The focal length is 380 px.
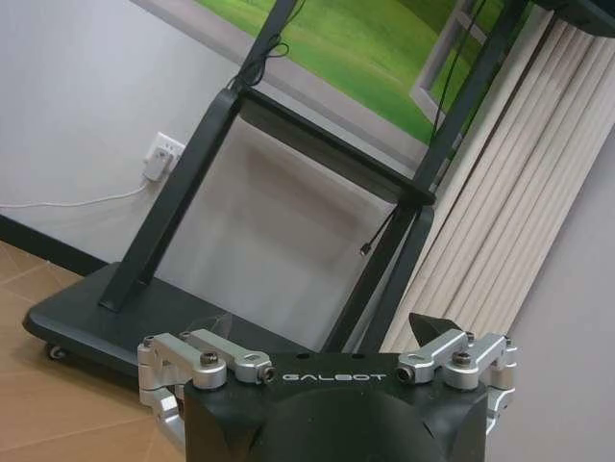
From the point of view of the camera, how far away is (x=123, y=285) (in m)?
0.71

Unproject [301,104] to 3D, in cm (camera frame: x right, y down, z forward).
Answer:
(-0.3, -35.8, 102.8)

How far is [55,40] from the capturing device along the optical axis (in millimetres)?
906

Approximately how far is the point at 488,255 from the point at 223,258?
727 mm

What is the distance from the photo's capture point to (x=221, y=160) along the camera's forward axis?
1013 millimetres

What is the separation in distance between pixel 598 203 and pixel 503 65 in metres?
0.46

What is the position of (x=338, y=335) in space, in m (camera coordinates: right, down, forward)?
(0.096, 0.262, 0.991)

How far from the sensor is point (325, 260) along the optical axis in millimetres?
1100

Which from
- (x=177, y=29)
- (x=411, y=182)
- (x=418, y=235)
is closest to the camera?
(x=411, y=182)

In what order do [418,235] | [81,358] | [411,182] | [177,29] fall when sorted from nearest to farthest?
[81,358]
[411,182]
[418,235]
[177,29]

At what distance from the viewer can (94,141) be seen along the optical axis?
95.1 centimetres

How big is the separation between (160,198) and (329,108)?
545 mm

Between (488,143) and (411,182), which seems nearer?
(411,182)

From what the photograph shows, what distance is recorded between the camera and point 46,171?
94.2 cm

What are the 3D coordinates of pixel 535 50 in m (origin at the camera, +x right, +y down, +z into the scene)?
(0.631, -0.500, 1.006)

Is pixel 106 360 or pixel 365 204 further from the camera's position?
pixel 365 204

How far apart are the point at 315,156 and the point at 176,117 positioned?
0.38 meters

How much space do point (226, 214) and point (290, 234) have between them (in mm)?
188

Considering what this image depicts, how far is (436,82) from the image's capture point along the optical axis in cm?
108.4

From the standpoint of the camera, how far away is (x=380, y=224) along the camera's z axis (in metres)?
1.11

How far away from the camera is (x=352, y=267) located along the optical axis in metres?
1.12

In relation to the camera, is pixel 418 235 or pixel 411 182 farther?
pixel 418 235

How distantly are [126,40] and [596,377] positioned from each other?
1.36 metres
